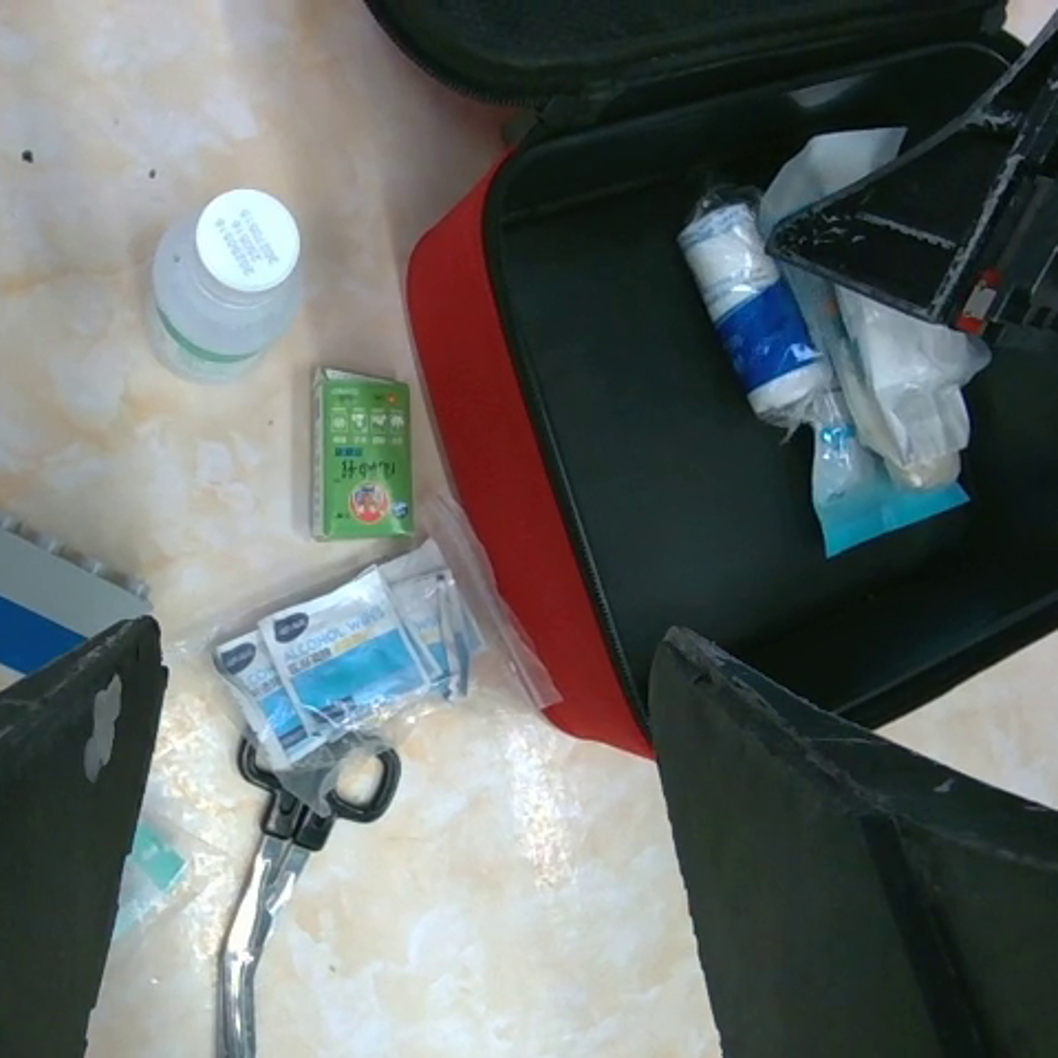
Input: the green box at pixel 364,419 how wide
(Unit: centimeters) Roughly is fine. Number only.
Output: 4
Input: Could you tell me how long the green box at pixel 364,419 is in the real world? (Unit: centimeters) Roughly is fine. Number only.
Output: 6
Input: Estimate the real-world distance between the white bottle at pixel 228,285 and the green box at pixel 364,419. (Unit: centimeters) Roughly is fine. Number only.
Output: 10
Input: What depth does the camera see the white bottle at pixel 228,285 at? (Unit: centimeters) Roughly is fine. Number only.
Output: 26
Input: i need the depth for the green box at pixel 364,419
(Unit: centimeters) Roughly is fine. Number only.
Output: 35
